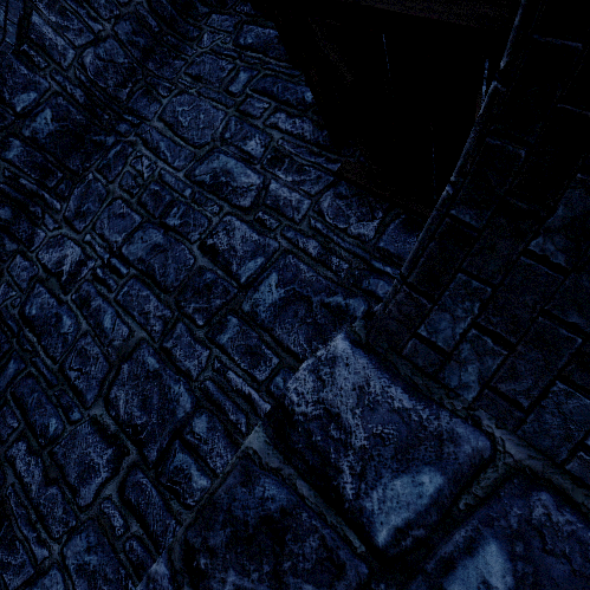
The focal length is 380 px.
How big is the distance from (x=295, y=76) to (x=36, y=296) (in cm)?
449

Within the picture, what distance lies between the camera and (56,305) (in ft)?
16.4

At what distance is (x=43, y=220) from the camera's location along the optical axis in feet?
18.6

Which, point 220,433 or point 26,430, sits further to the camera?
point 26,430

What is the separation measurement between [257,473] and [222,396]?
2.06 metres

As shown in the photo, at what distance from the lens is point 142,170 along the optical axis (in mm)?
5219

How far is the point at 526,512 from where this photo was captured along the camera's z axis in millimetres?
1326

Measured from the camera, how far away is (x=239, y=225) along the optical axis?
4298 mm

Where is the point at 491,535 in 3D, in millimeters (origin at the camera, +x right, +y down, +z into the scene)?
(699, 852, 1343)

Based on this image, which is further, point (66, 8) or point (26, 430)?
point (66, 8)

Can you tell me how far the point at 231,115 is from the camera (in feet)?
16.2

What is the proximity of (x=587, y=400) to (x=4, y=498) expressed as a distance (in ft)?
18.1

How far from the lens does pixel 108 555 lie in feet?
11.9

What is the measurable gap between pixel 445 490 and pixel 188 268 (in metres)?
3.59

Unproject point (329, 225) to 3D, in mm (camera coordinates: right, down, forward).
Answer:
(356, -717, 3869)

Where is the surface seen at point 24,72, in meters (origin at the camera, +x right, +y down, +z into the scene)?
(-3.58, -2.94, 5.03)

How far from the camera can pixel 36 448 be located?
14.3 feet

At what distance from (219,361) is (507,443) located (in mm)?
2892

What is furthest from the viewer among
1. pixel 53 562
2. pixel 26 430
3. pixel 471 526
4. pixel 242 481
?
pixel 26 430

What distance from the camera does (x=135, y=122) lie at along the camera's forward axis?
18.5 ft

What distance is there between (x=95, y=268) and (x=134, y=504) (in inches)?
112

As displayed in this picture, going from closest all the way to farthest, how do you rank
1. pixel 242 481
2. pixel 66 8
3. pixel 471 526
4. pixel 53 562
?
pixel 471 526, pixel 242 481, pixel 53 562, pixel 66 8

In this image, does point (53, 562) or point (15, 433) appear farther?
point (15, 433)
